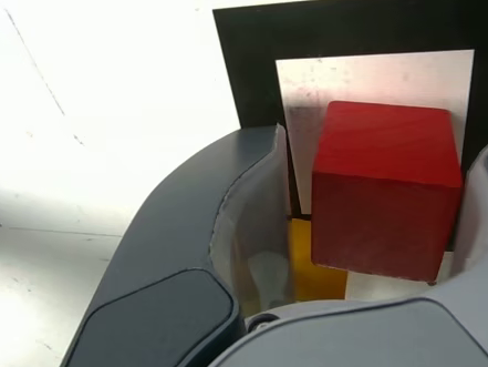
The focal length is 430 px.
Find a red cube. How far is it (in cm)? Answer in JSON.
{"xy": [387, 180], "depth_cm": 11.5}
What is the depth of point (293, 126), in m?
0.159
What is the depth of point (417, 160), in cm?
12.0
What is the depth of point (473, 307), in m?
0.060
